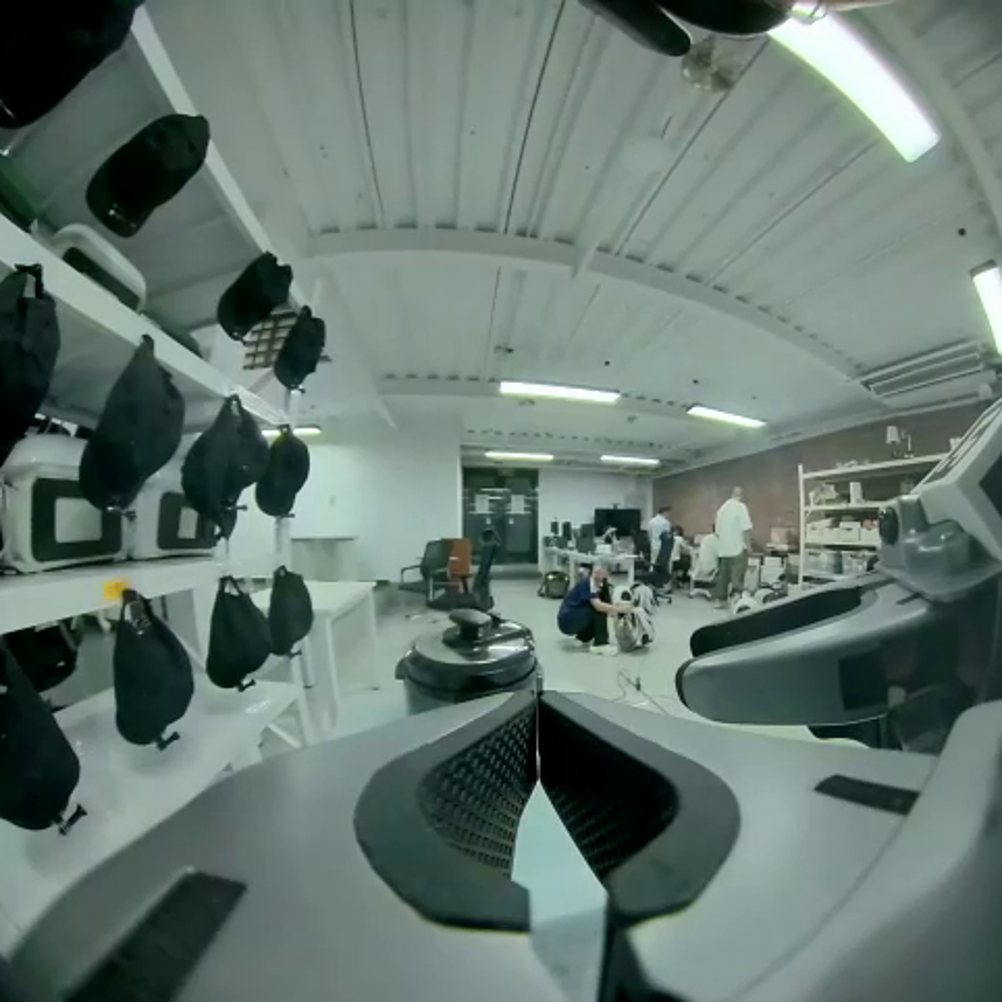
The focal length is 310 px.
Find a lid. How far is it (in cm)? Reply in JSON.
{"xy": [487, 649], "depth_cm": 54.5}
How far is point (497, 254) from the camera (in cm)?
149.3
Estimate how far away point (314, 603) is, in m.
1.314
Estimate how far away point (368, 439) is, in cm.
418.6
